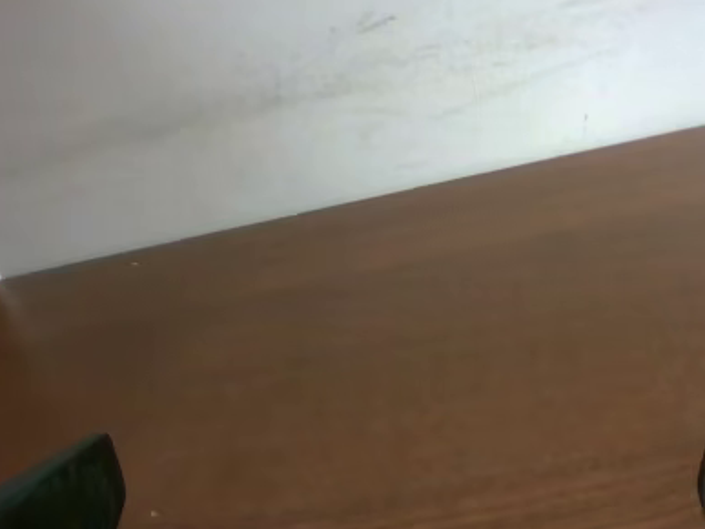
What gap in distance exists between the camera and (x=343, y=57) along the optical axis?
0.579 m

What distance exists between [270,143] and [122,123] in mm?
155

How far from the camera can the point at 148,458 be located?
38.6 centimetres

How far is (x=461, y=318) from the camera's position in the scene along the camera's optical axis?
0.411 meters

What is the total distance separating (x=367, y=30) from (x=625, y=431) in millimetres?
432

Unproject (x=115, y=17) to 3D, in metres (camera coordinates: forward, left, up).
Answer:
(0.588, 0.226, 0.238)

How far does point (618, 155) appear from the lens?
1.831 ft

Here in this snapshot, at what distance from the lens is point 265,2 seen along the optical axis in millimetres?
562

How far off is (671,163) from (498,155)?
0.170 metres

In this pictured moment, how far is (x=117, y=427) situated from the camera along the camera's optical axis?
42.5 cm

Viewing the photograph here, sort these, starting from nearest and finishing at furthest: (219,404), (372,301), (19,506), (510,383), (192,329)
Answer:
(19,506), (510,383), (219,404), (372,301), (192,329)

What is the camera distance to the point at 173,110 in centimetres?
62.8

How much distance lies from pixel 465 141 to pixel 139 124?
0.341 metres

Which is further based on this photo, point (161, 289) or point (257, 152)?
point (257, 152)

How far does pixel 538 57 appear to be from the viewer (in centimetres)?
55.5

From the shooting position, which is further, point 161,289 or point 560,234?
point 161,289

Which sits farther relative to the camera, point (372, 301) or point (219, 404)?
point (372, 301)

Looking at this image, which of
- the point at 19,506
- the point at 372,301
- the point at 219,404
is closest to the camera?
the point at 19,506

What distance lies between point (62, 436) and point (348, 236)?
285 mm

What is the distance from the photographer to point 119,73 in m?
0.616

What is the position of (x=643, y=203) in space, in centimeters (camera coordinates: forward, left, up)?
(46.7, -24.2, 5.1)

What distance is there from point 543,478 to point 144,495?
22.8cm

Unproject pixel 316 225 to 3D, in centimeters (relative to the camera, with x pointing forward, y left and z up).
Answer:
(62.4, 3.6, 4.1)
